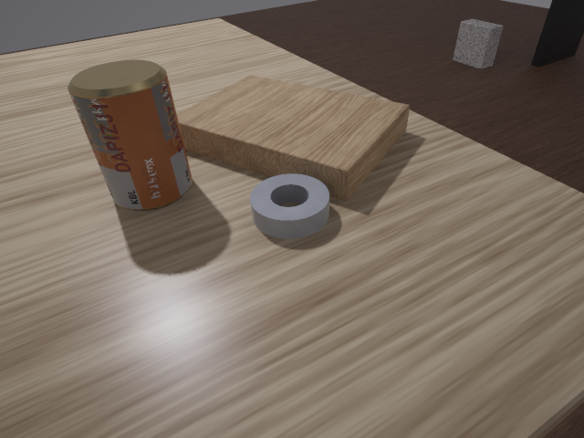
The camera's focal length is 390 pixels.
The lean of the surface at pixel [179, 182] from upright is 0°.
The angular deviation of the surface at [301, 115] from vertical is 90°.
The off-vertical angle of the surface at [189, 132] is 0°.
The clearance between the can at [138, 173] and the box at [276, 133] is 3.4 cm.
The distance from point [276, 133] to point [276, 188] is 7.5 cm.
